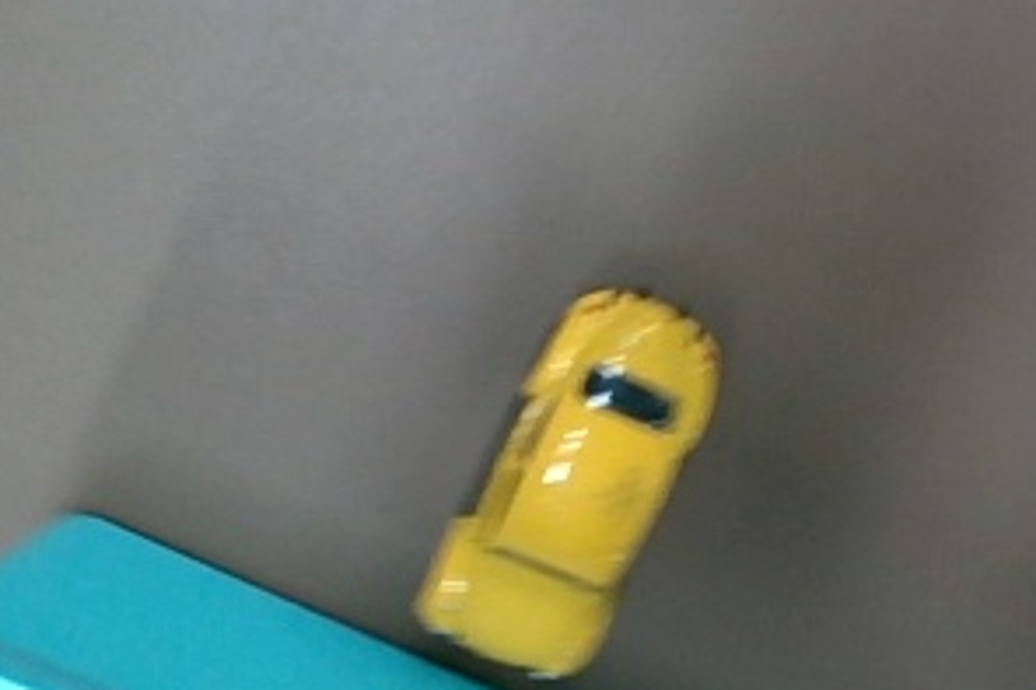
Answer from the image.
How long is the car at its longest point? ~0.105 m.
Planning a pinch grasp on the car: how wide is it? ~0.045 m.
Depth estimate for the car, please. ~0.338 m.
